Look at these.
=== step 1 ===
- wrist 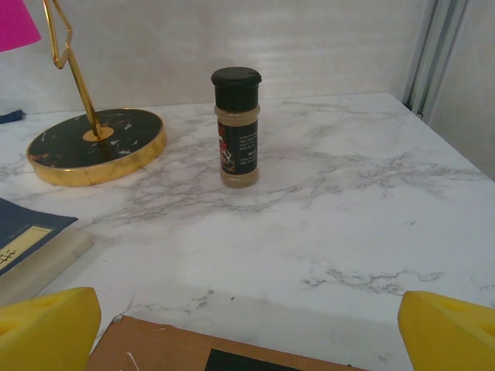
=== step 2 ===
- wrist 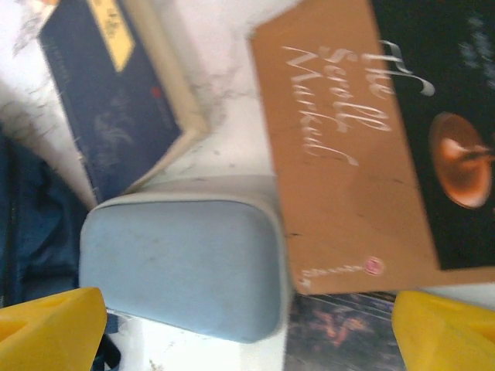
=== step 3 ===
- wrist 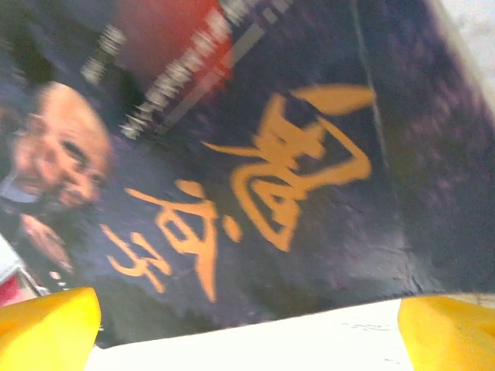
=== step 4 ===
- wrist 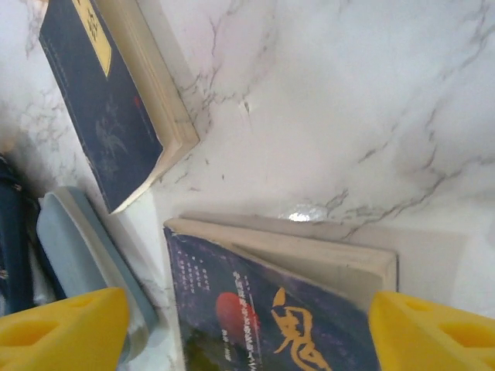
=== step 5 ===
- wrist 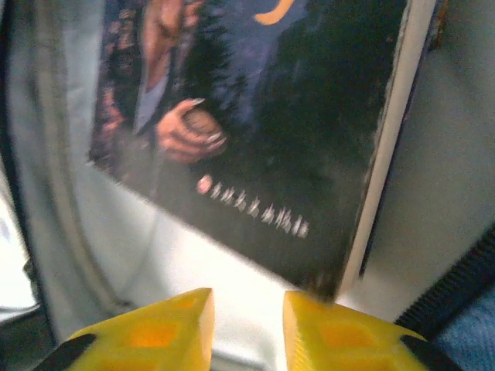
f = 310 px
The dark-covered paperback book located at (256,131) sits 0.053 m from the gripper's fingertips.
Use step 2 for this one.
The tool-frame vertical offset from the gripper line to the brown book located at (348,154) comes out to 0.026 m up.
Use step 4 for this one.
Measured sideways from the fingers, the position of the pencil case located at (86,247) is 0.143 m left.
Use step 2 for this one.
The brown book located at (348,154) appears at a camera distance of 0.143 m.
